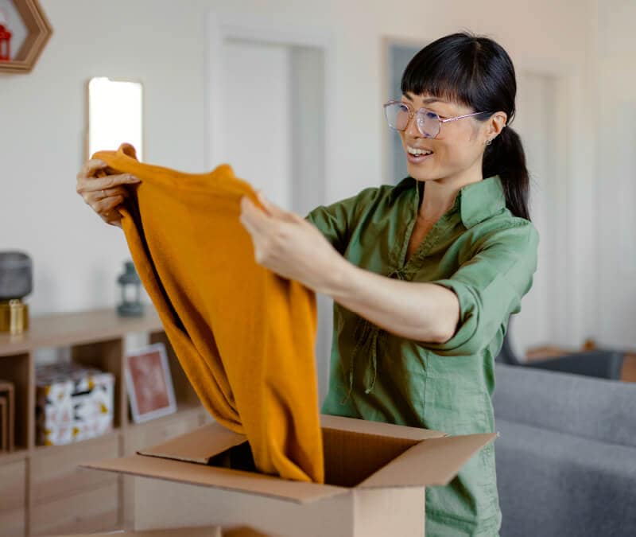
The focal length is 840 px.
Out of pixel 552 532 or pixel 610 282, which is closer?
pixel 552 532

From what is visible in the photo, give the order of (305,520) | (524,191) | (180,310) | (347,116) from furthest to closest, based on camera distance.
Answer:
(347,116), (524,191), (180,310), (305,520)

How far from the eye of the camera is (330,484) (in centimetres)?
133

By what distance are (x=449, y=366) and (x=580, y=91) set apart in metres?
6.73

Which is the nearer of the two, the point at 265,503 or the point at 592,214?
the point at 265,503

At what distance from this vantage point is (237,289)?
3.57ft

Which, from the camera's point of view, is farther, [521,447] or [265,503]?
[521,447]

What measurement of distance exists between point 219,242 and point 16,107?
296cm

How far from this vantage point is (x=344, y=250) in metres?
1.64

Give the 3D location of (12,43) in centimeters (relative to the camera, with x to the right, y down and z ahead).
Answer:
(-134, -98, 366)

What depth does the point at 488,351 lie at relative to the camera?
1.42m

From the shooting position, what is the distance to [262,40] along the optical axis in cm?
488

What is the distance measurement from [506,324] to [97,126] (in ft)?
10.0

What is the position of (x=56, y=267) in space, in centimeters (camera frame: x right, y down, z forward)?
(-122, 0, 392)

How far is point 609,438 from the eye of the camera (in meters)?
2.39

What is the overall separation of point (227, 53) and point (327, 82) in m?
0.67

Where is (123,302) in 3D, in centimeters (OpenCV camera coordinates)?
(-87, 15, 376)

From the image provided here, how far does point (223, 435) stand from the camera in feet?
4.17

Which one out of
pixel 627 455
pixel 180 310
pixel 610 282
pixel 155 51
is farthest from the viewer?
pixel 610 282

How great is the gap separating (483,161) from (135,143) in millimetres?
2835

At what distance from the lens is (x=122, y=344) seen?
11.4 ft

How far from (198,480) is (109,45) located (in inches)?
134

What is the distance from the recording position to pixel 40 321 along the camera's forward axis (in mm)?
3605
